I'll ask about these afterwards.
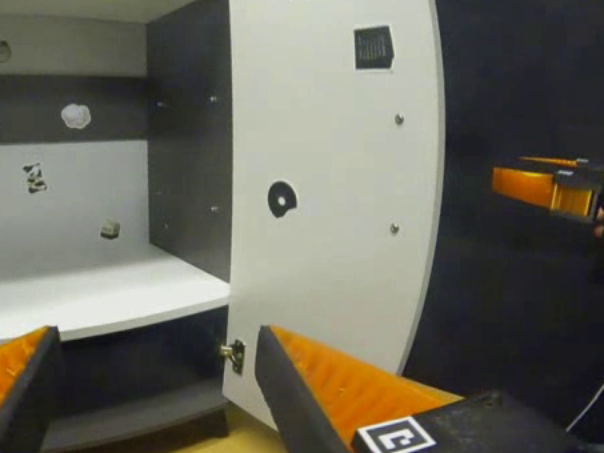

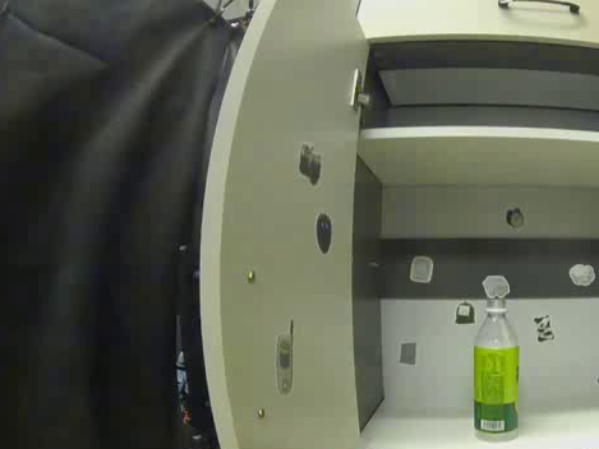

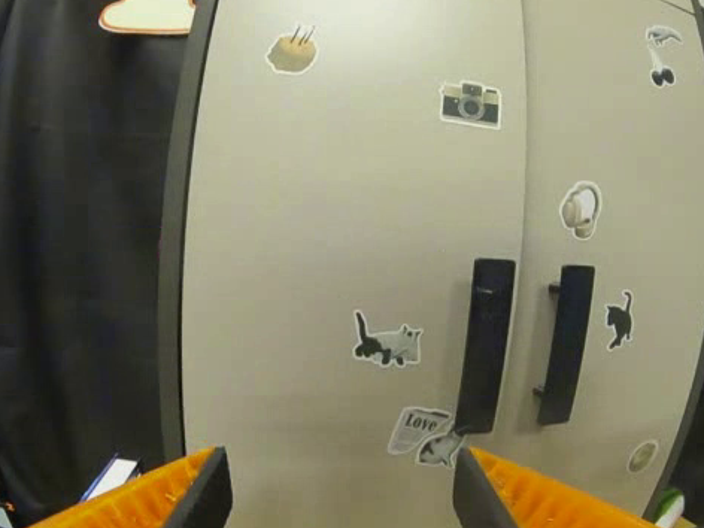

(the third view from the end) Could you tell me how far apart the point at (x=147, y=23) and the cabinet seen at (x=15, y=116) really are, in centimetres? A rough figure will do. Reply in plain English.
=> Somewhere around 29 centimeters.
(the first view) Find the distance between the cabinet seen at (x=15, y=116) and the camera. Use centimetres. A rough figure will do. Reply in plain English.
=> The cabinet seen at (x=15, y=116) sits about 50 centimeters away.
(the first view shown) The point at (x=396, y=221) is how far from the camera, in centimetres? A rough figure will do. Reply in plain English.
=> 35 centimeters.
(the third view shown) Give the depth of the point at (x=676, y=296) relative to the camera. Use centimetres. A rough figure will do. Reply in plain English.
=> About 38 centimeters from the camera.
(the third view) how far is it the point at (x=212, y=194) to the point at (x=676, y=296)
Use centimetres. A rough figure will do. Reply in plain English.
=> 42 centimeters
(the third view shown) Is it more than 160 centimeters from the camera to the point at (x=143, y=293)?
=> no
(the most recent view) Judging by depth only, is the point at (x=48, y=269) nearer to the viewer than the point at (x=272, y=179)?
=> no
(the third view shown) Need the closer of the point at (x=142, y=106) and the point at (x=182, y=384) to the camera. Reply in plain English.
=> Looks like the point at (x=182, y=384).
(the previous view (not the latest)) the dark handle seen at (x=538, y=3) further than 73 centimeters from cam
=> no
